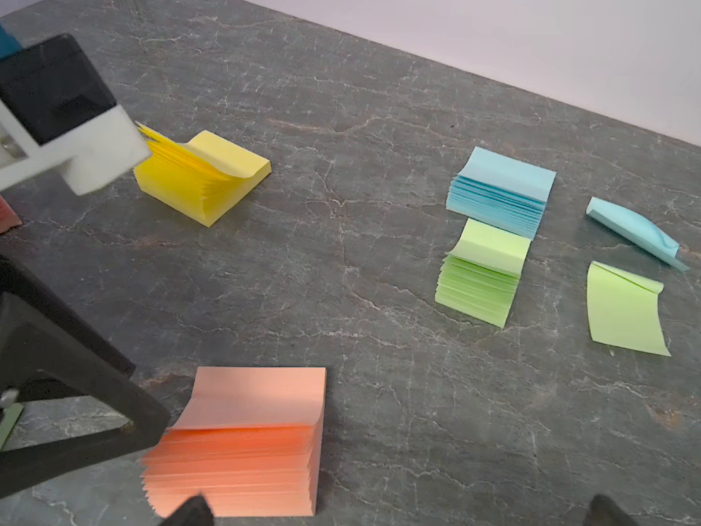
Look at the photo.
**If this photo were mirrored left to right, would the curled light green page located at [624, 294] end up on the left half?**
Yes.

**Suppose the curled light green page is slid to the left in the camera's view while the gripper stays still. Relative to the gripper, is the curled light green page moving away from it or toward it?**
Toward it.

